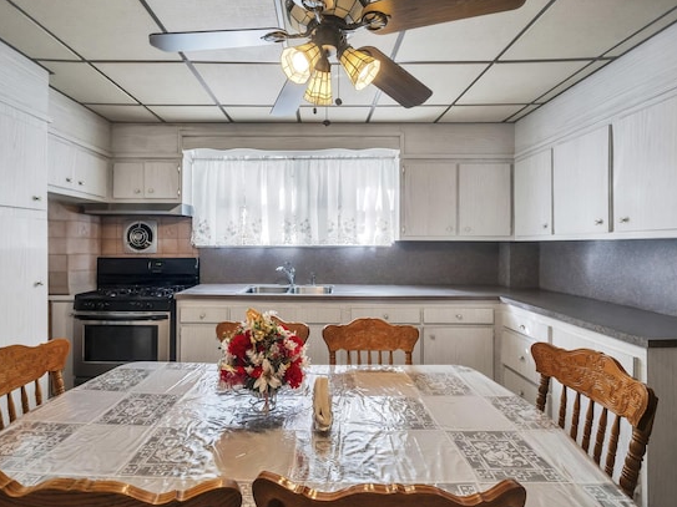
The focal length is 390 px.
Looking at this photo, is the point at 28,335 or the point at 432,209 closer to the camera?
the point at 28,335

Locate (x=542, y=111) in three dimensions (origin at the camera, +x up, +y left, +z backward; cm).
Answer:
(110, -157, -310)

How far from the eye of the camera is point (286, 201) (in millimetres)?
3640

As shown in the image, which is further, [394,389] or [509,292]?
[509,292]

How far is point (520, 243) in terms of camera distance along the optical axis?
3681mm

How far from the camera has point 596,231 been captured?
2516 mm

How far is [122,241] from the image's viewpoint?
362cm

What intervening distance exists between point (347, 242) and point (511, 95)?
174cm

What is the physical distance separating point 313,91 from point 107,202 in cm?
269

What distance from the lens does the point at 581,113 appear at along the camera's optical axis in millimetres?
2665

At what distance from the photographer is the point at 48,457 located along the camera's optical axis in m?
0.94

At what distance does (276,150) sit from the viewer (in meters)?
3.45

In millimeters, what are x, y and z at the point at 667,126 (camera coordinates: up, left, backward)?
(621, -1600, -1996)

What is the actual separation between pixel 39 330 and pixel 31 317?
12 cm

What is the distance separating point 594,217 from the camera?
254 centimetres

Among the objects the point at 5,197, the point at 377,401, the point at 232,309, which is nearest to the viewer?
the point at 377,401

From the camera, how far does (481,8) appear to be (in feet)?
3.78

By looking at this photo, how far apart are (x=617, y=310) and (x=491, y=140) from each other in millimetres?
1727

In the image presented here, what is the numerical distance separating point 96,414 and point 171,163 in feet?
8.72

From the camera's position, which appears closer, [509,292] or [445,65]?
[445,65]

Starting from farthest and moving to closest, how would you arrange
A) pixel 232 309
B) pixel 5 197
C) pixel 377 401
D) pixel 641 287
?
1. pixel 232 309
2. pixel 641 287
3. pixel 5 197
4. pixel 377 401

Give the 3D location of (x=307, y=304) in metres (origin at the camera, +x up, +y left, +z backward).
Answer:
(-0.41, 0.25, -3.08)

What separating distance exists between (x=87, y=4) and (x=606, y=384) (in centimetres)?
254
